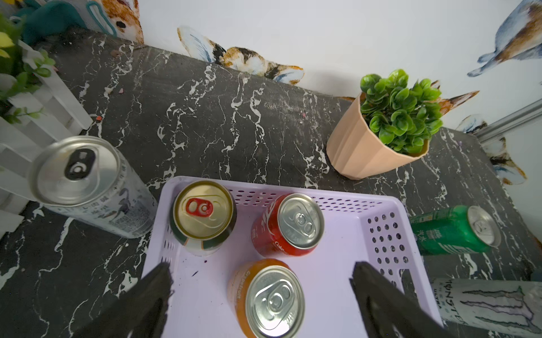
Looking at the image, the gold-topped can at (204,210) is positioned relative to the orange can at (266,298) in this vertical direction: up.
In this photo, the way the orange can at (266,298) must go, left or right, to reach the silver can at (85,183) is left.
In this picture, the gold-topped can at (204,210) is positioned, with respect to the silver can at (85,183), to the right.
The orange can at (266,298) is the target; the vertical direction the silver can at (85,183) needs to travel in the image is down.
